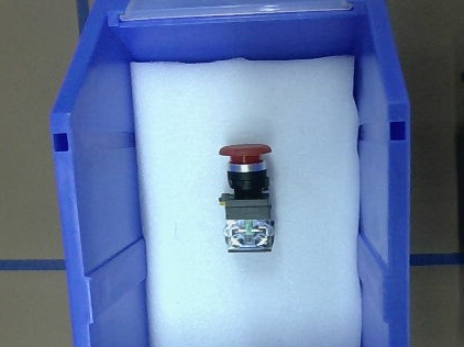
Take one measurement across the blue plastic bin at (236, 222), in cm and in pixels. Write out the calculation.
True span ≈ 19.9 cm
Opposite edges: (63, 226), (408, 220)
Apparent span = √((408 − 63)² + (226 − 220)²) = 345 px
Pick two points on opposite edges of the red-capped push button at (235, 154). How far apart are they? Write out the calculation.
True span ≈ 3.0 cm
Opposite edges: (220, 154), (262, 154)
Apparent span = 262 − 220 = 42 px
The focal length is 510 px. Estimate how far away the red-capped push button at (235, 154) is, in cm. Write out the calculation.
Distance from the camera = focal length × true span / apparent span = 510 × 3.0 / 42 = 36.4 cm
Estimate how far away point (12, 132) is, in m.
0.434
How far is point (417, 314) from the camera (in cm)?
43.5
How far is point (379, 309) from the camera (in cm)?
30.8
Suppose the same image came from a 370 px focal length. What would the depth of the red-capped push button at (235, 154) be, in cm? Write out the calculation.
Distance from the camera = focal length × true span / apparent span = 370 × 3.0 / 42 = 26.4 cm
